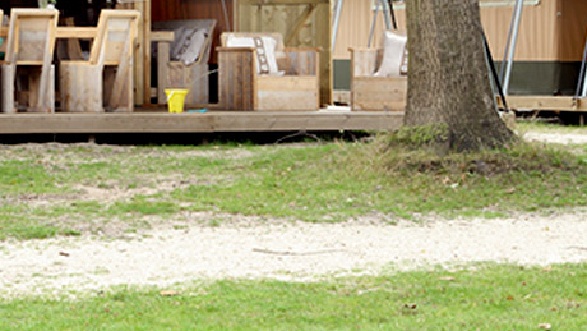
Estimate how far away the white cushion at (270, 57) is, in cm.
1407.8
